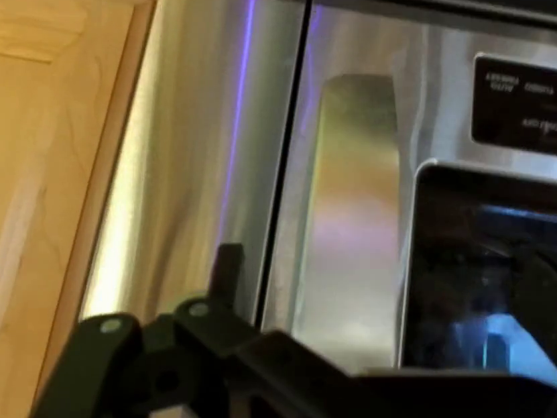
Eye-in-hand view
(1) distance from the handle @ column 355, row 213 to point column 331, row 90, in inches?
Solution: 2.9 inches
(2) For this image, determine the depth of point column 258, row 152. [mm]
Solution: 225 millimetres
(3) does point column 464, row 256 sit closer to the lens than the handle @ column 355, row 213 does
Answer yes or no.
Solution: no
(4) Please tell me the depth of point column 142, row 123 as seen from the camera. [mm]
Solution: 234 millimetres
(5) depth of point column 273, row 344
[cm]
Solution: 9.4 centimetres
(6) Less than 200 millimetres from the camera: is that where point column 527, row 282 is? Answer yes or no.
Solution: yes
